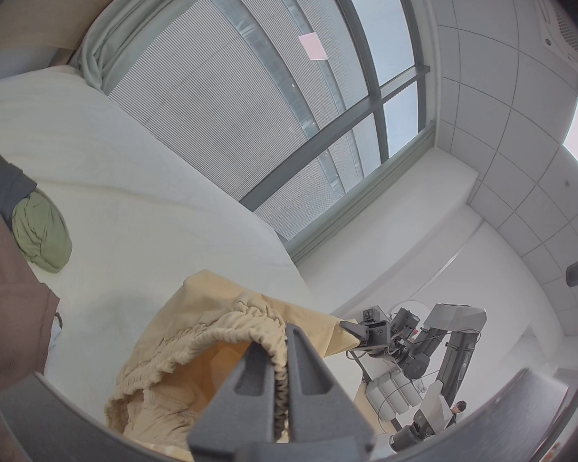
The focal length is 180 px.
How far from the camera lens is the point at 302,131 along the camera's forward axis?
1393 millimetres

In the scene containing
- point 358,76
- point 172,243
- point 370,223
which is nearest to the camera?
point 172,243

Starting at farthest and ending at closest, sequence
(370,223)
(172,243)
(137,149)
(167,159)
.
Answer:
(370,223), (167,159), (137,149), (172,243)

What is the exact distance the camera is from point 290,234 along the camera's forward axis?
2099mm

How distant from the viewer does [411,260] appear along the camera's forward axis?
2.344m

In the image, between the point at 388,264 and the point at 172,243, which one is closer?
the point at 172,243

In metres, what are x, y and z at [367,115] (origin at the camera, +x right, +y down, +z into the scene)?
(0.731, -1.050, 1.406)

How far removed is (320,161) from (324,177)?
210mm

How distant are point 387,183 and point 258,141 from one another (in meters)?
1.715

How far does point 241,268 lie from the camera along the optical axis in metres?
0.672

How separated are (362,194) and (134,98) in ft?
7.188

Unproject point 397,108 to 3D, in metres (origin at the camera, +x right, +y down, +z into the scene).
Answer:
(1.228, -1.361, 1.600)

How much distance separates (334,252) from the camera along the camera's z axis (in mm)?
2201

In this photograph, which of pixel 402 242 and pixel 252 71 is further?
pixel 402 242

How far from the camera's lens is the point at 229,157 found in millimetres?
1242

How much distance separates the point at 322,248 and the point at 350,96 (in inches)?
67.54

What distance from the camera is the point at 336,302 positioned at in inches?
78.17

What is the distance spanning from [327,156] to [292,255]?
114.8 cm

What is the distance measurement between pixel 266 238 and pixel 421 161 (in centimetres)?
241.6

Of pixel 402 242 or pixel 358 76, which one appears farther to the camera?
pixel 402 242

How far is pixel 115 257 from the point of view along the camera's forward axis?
249mm

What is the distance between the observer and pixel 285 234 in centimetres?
203.9

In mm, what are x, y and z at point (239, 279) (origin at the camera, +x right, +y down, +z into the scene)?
(-175, 173, 610)
